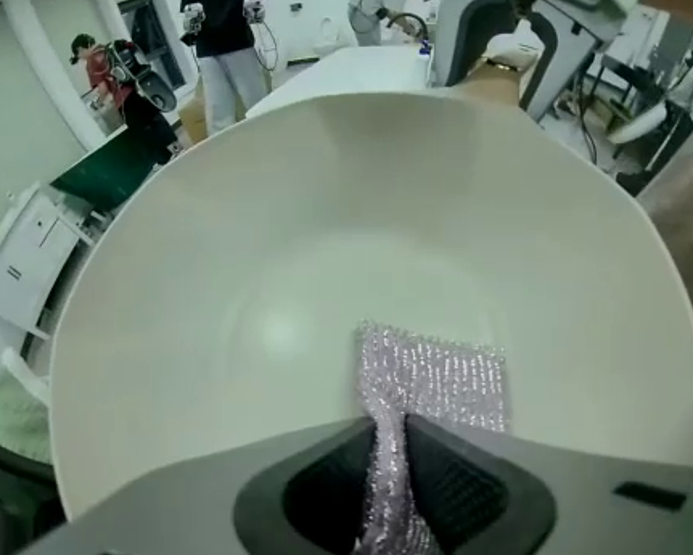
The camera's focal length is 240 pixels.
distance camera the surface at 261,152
About 17.8 cm.

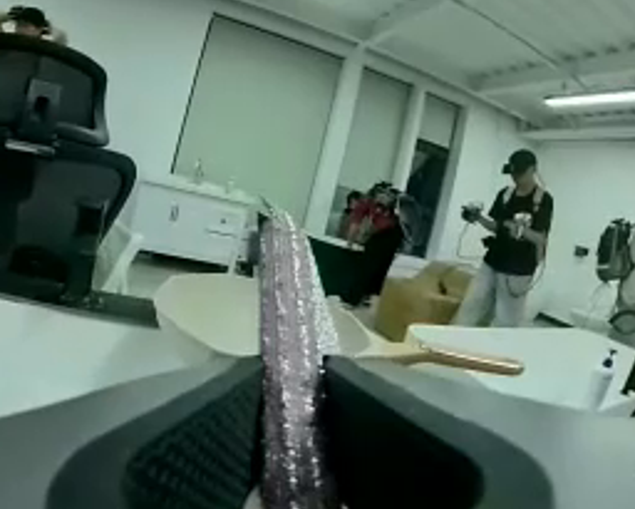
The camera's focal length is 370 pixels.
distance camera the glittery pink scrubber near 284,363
About 11.0 cm.

